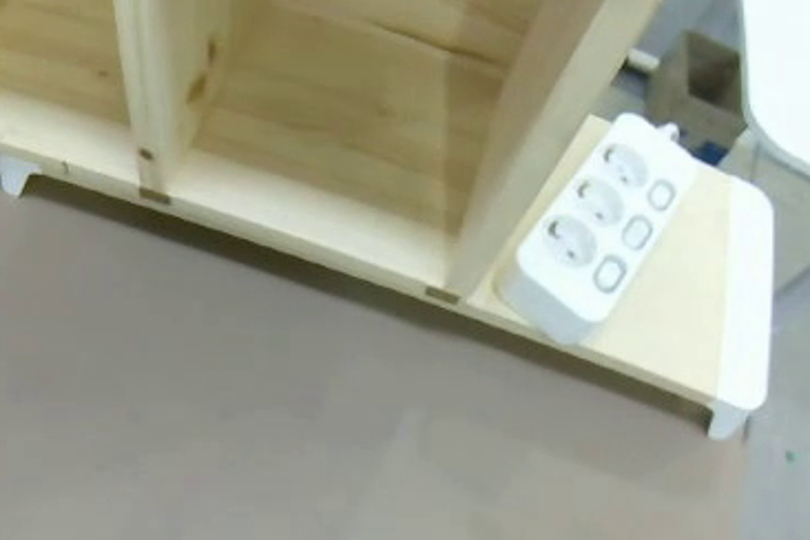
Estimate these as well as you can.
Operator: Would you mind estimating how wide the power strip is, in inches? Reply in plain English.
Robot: It measures about 2.8 in.
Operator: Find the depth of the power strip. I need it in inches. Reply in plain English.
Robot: Around 19.2 in.
